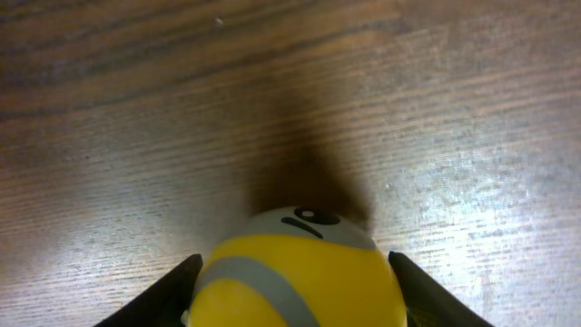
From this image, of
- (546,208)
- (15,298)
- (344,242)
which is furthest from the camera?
(15,298)

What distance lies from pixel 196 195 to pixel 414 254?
84mm

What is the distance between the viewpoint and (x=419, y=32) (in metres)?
0.083

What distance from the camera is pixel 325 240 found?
0.251ft

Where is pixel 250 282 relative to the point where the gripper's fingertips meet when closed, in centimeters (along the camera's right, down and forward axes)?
(-0.9, -0.7, -2.6)

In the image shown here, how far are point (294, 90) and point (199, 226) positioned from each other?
0.062 m

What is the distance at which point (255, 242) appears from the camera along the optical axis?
7.6 centimetres

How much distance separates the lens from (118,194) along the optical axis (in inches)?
4.31

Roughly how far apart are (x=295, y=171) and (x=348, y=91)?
0.031 meters

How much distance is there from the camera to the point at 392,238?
0.354ft

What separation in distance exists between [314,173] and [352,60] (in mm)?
38

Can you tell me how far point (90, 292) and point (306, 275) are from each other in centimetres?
11.4

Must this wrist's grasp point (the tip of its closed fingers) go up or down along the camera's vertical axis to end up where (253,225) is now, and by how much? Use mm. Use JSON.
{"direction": "up", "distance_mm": 17}

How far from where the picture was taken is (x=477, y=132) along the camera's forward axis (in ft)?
0.302

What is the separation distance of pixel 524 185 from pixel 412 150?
0.131 feet

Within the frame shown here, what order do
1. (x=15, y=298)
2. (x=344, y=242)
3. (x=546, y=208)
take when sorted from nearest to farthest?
(x=344, y=242)
(x=546, y=208)
(x=15, y=298)

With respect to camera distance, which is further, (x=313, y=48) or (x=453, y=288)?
(x=453, y=288)

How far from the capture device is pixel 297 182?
0.336 feet

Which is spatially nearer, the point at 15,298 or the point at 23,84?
the point at 23,84

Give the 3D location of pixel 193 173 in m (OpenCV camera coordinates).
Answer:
(-0.033, 0.004, 0.104)

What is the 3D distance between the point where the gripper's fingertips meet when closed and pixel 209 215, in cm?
3.6

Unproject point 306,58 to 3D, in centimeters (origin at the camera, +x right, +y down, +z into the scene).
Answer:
(0.6, -3.1, 8.8)

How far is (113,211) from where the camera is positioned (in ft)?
0.369

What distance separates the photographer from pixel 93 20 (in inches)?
3.47

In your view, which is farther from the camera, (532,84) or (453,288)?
(453,288)

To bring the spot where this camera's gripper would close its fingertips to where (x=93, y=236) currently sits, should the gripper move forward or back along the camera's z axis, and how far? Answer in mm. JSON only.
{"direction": "forward", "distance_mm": 23}

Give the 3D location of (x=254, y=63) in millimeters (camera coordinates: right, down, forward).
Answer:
(-10, -30, 89)
